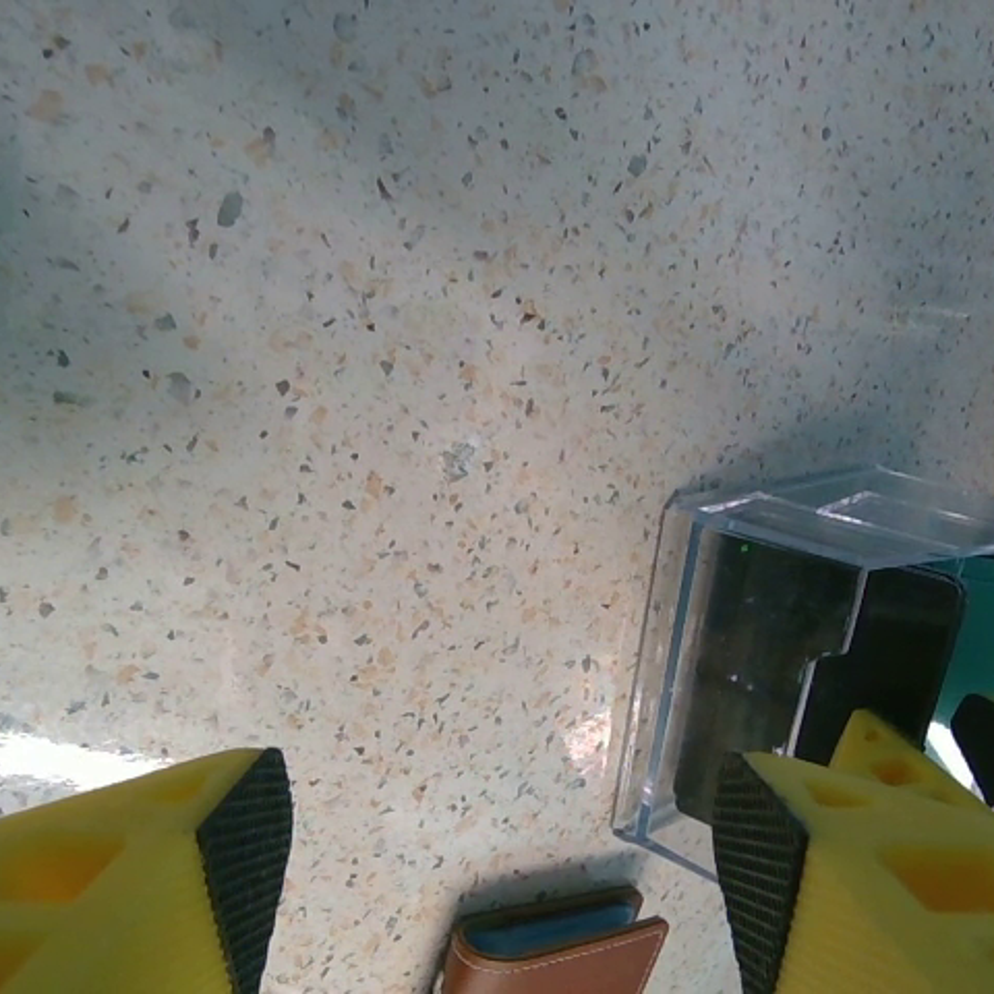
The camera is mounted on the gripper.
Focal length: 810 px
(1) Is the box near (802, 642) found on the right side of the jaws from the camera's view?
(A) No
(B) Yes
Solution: (B) Yes
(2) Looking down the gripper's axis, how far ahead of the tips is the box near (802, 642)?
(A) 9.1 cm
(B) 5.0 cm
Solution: (A) 9.1 cm
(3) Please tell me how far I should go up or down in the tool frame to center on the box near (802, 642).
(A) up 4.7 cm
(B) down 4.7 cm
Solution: (B) down 4.7 cm
